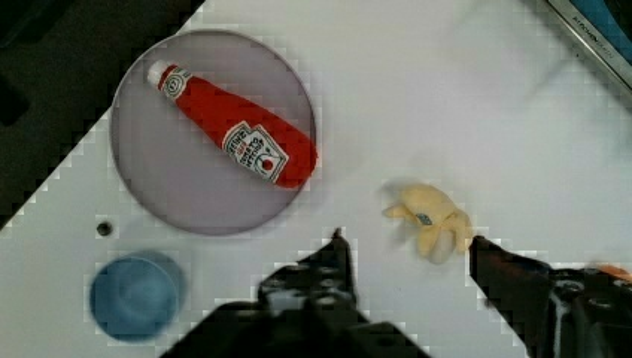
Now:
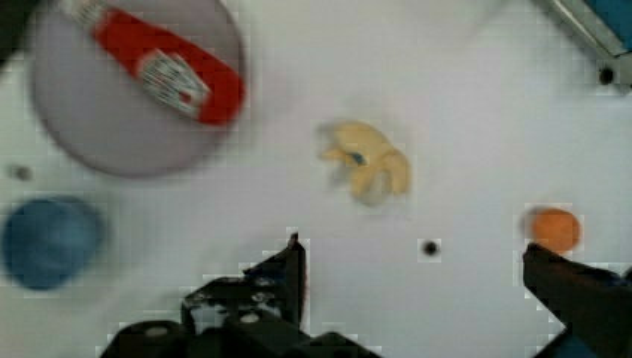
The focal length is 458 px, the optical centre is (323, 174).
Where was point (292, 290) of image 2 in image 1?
on the gripper
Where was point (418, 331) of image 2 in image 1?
hidden
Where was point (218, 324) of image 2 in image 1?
on the gripper
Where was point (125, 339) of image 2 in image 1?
on the gripper
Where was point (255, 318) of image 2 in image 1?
on the gripper
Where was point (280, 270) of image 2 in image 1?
on the gripper
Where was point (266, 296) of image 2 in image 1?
on the gripper
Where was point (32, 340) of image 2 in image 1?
out of view
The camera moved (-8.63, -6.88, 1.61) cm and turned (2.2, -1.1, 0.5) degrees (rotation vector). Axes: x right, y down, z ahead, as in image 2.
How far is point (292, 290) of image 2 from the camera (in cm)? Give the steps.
Match in image 1: it moves with the camera, so can't triangulate
Estimated depth ≈ 12.3 cm
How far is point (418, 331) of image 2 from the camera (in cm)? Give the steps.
Match in image 1: hidden, so can't triangulate
Estimated depth ≈ 54.5 cm
